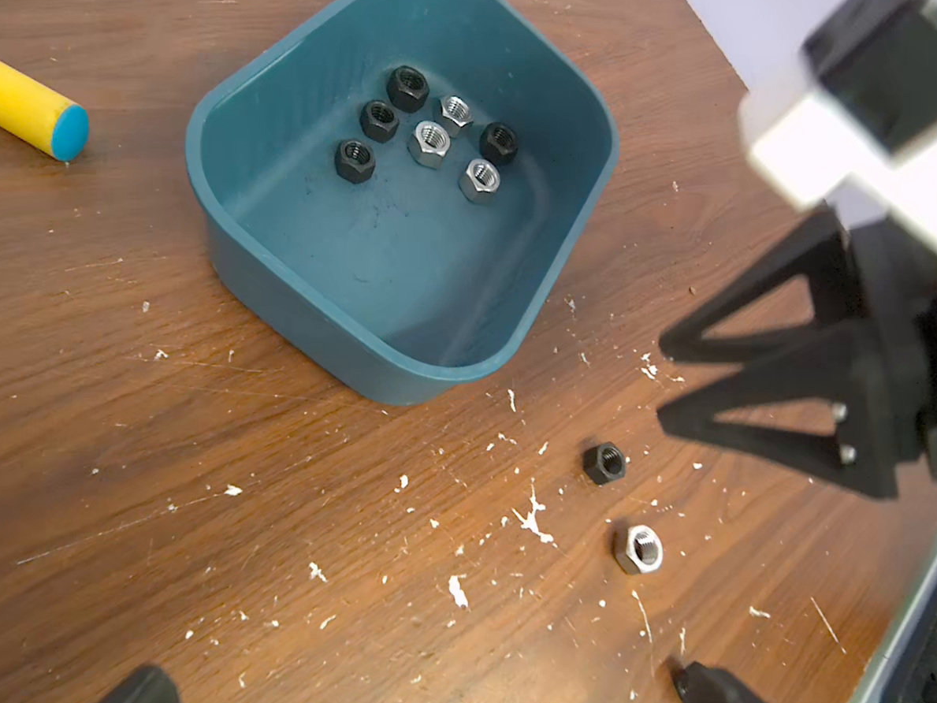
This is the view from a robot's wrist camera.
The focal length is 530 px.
### Name the object, the black nut at (405, 82) or the teal storage box at (400, 279), that is closer to the gripper's fingertips.
The teal storage box

### With fingertips that can travel 30 inches in a straight line, would the gripper manage to reach the silver nut at (426, 141)?
Yes

